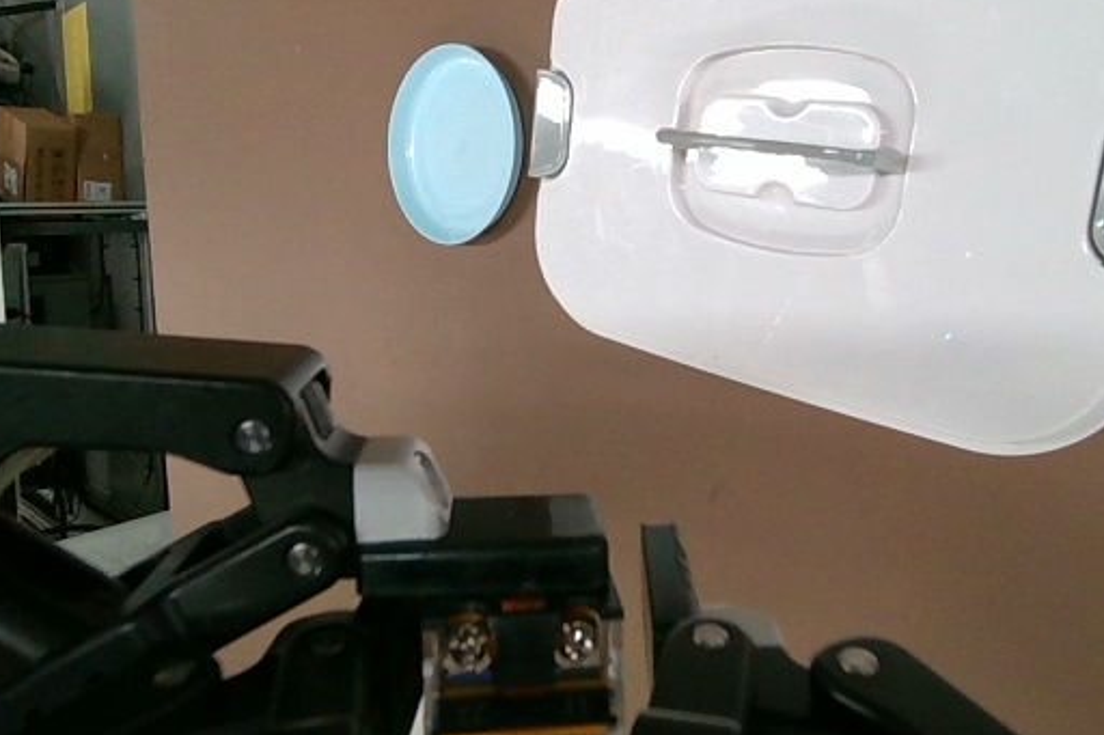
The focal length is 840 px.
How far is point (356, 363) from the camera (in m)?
0.912
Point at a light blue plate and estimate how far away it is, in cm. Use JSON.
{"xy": [453, 119], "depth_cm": 75.6}
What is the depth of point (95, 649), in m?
0.113
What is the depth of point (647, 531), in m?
0.152
